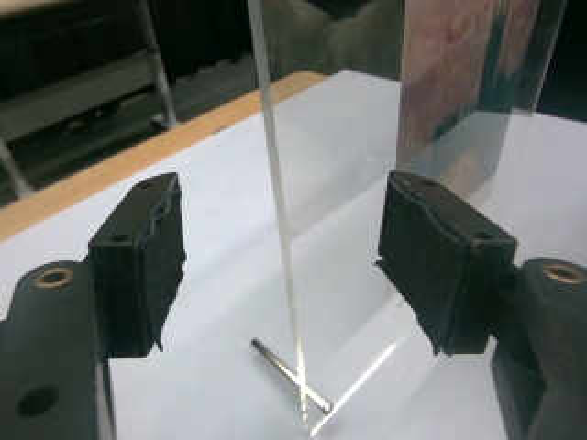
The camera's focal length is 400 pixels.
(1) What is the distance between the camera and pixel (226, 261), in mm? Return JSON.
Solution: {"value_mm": 351}
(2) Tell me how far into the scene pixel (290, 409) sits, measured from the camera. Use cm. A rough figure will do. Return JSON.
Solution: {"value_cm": 25}
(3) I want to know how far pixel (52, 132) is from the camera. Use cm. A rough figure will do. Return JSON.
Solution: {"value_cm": 196}
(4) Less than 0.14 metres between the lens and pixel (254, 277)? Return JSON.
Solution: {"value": false}
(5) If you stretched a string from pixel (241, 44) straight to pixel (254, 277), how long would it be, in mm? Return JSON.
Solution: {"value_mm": 2635}
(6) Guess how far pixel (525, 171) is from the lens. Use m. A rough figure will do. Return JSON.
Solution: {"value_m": 0.44}
